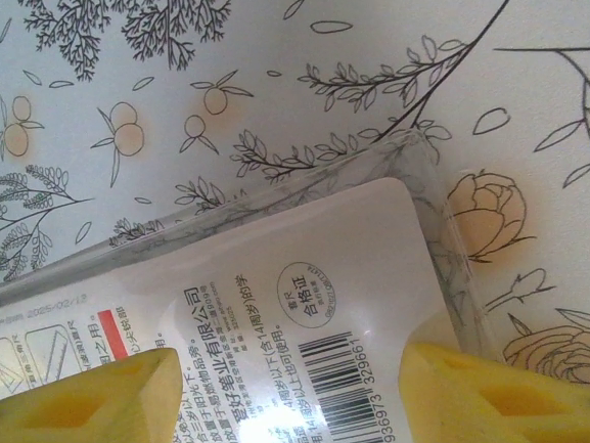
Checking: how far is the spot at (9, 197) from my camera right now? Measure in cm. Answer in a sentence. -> Its depth is about 13.6 cm.
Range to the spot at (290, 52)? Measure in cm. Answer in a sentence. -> It's about 9.0 cm away.
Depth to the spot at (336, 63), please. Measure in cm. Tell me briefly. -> Roughly 8.7 cm.
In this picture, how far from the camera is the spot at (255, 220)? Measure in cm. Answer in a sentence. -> That's 10.2 cm.
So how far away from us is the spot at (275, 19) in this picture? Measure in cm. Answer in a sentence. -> Its depth is about 8.9 cm.
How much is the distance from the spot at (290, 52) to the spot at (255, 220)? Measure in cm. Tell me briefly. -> Roughly 4.1 cm in a straight line.
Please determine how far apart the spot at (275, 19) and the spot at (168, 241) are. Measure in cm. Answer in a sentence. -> I get 6.6 cm.
